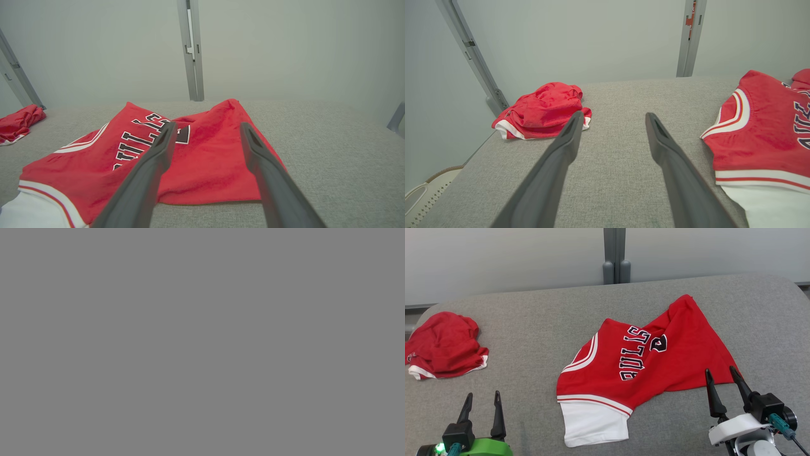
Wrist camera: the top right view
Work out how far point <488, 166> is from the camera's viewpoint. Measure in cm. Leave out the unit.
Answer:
24.7
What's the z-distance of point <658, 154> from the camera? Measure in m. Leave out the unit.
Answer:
0.086
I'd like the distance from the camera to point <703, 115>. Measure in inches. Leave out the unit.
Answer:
10.9
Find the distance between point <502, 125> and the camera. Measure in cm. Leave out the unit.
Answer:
27.5
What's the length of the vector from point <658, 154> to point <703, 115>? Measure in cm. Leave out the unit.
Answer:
24.2
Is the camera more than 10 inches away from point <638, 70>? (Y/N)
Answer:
Y
